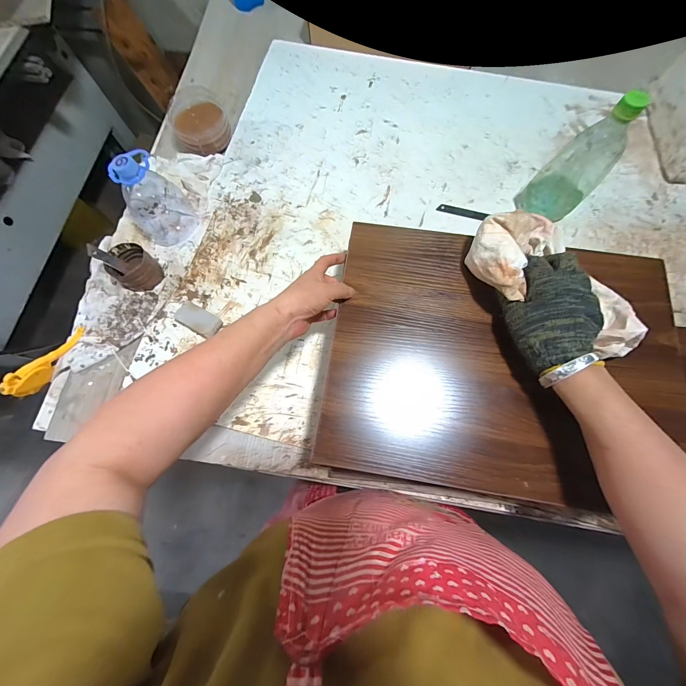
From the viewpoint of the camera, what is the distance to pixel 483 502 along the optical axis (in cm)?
42.0

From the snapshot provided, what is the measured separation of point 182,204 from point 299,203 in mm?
219

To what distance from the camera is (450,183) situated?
57.0 centimetres

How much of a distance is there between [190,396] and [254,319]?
9.6cm

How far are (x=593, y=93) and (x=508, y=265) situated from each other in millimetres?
638

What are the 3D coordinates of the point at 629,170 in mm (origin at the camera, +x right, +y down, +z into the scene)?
(559, -336, 576)

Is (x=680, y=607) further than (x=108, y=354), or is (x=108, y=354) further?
(x=108, y=354)

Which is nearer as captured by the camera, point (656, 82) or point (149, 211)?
point (149, 211)

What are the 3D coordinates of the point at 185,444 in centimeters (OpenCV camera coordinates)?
(-13.6, 8.8, 25.7)

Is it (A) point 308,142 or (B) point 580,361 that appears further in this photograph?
(A) point 308,142

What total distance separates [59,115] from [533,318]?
72.57 inches

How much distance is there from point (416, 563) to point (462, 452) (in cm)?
17.6

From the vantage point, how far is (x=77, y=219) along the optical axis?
1359 mm

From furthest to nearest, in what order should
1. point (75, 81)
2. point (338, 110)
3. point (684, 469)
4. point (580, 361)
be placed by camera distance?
point (75, 81), point (338, 110), point (580, 361), point (684, 469)

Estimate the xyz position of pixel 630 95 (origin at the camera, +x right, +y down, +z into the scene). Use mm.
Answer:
(368, -316, 377)

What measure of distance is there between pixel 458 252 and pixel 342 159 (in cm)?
33.8

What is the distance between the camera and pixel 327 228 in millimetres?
545

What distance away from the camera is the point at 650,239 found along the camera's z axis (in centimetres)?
53.2

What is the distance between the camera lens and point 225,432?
0.447 metres

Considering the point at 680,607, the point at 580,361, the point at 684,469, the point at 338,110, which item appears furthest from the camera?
the point at 338,110

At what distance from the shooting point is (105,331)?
49.8 centimetres

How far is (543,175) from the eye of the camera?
497 mm

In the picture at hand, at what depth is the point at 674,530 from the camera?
0.746 ft
